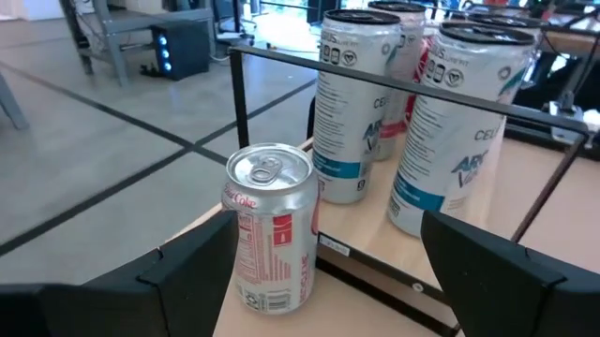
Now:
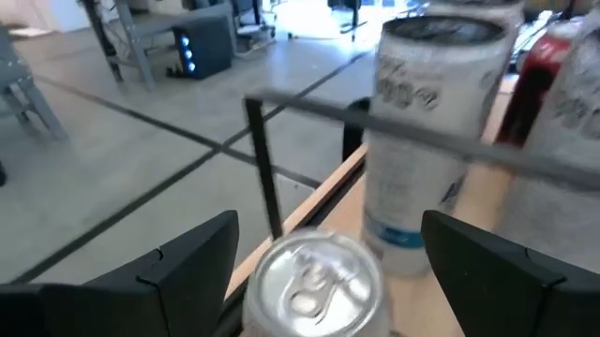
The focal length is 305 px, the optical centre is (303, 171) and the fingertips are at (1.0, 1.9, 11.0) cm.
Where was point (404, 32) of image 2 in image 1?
[338, 16]
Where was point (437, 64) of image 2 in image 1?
[355, 35]
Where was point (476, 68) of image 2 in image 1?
[379, 40]
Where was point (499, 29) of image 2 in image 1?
[395, 17]
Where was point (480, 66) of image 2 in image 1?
[381, 39]
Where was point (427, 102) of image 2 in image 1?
[349, 61]
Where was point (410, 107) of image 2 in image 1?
[339, 63]
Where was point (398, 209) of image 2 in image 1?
[334, 144]
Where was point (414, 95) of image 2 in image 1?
[341, 56]
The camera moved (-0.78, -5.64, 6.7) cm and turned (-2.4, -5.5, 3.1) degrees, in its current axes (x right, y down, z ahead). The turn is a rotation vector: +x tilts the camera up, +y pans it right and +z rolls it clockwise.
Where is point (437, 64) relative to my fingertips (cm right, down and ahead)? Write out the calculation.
Match in image 1: (355, 35)
Lens distortion: small
Without the rotation = (355, 35) rotated by (2.4, 5.5, -3.1) degrees = (379, 13)
Parallax in x = 379 - 437 = -58 px
Pixels from centre = 379 - 303 = 76 px
Depth = (focal length × move right - pixels from centre × move ahead) / parallax = (305 × (-0.78) - 76 × 6.7) / (-58) = (-237.9 - 509.2) / (-58) = -747.1 / (-58) = 12.9 cm
Right of the camera = (x - centre x) × depth / focal length = (437 - 303) × 12.9 / 305 = 5.7 cm
Down from the camera = (y - centre y) × depth / focal length = (64 - 171) × 12.9 / 305 = -4.5 cm
From the fingertips = (right, down, depth) - fingertips = (5.7, -4.5, 12.9) - (1.0, 1.9, 11.0) = (4.7, -6.4, 1.9) cm
Between the fingers? no
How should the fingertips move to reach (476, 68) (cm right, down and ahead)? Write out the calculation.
Match in image 1: (379, 40)
Lens distortion: small
Without the rotation = (379, 40) rotated by (2.4, 5.5, -3.1) degrees = (405, 16)
Parallax in x = 405 - 476 = -71 px
Pixels from centre = 405 - 303 = 102 px
Depth = (focal length × move right - pixels from centre × move ahead) / parallax = (305 × (-0.78) - 102 × 6.7) / (-71) = (-237.9 - 683.4) / (-71) = -921.3 / (-71) = 13.0 cm
Right of the camera = (x - centre x) × depth / focal length = (476 - 303) × 13.0 / 305 = 7.4 cm
Down from the camera = (y - centre y) × depth / focal length = (68 - 171) × 13.0 / 305 = -4.4 cm
From the fingertips = (right, down, depth) - fingertips = (7.4, -4.4, 13.0) - (1.0, 1.9, 11.0) = (6.4, -6.3, 2.0) cm
Between the fingers? no
